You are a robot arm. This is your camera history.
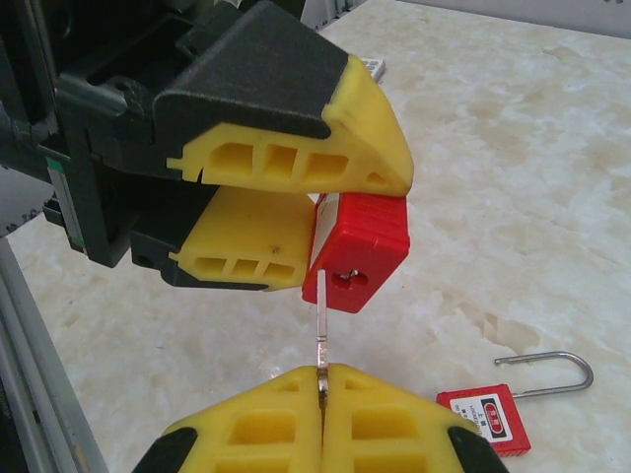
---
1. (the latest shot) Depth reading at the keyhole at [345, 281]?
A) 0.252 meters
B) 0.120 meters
B
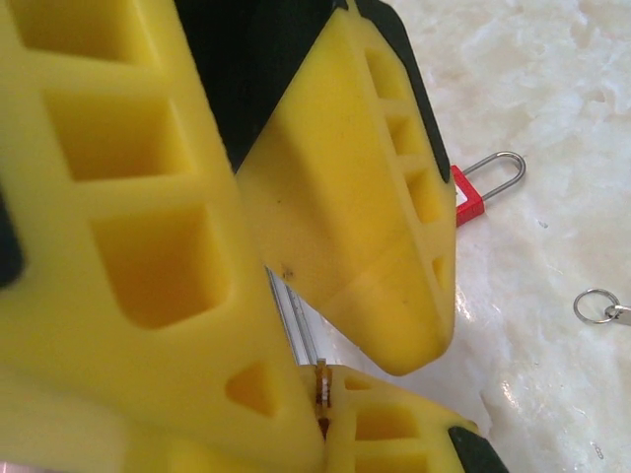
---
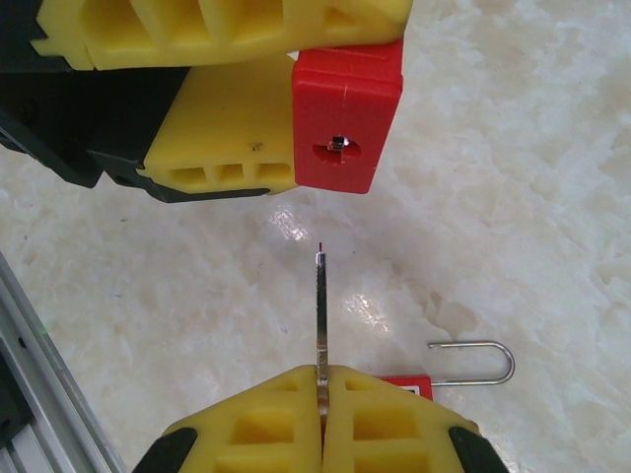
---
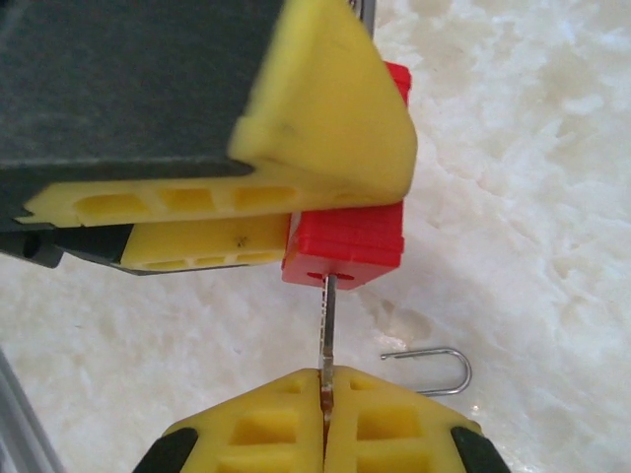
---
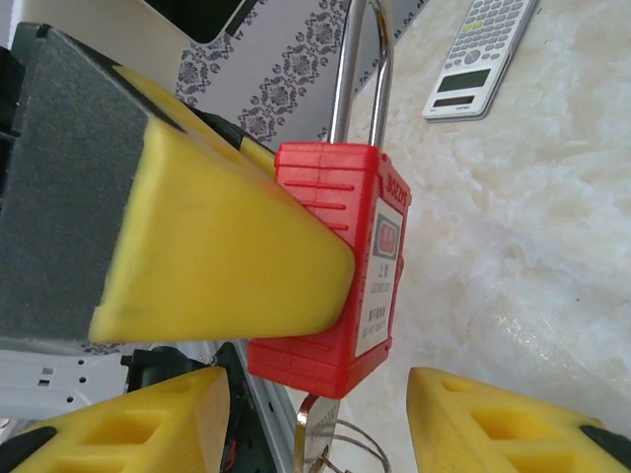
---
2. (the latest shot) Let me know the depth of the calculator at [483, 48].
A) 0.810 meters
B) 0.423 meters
B
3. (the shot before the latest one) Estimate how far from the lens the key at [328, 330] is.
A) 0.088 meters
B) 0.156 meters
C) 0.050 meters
A
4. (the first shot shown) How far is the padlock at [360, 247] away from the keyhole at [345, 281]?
0.020 meters.
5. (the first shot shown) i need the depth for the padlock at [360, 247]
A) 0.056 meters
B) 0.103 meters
B
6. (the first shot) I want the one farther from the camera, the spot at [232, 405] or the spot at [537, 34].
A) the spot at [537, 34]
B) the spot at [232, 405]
A
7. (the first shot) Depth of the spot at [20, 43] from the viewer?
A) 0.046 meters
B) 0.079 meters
B
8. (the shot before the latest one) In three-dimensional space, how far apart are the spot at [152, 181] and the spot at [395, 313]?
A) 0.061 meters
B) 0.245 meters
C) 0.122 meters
B
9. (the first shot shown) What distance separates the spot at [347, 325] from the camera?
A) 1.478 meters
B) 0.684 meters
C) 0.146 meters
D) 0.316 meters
D
